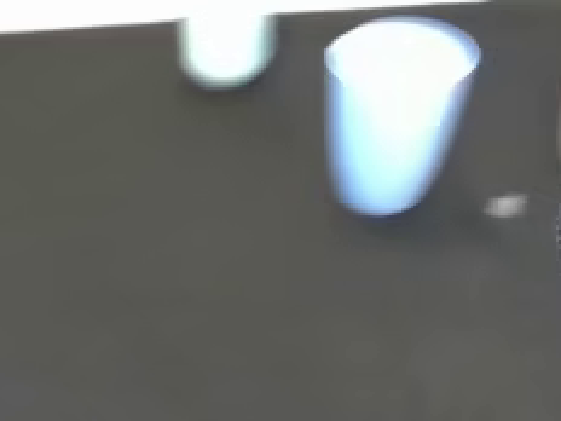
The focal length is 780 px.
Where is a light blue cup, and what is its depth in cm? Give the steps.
Location: (405, 61)
Endpoints: (402, 18), (402, 211)
Apparent size = 211 - 18 = 193 px
Actual size: about 12.0 cm
Distance = focal length * actual size / apparent size = 780 * 12.0 / 193 = 48.5 cm
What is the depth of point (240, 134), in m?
0.59
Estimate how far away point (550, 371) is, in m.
0.42
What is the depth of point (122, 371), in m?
0.44
